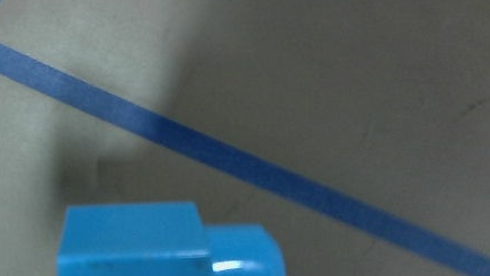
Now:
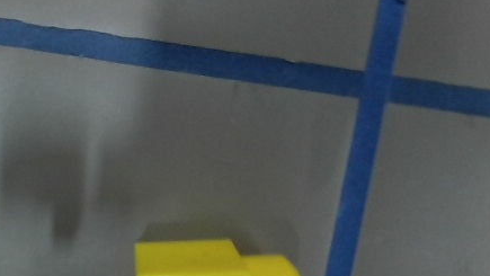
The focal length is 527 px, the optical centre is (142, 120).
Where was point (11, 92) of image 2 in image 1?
out of view
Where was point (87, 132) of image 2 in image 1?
out of view
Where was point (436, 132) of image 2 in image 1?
out of view
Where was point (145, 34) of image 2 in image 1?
out of view
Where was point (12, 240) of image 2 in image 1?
out of view
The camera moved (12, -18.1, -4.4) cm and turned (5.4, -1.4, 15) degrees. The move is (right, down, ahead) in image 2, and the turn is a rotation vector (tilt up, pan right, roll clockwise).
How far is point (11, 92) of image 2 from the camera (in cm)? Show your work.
Same point in image 1: out of view, so can't triangulate
Depth by eye: about 19.1 cm
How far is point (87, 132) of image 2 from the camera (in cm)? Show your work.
Same point in image 1: out of view, so can't triangulate
Depth by eye: about 19.3 cm
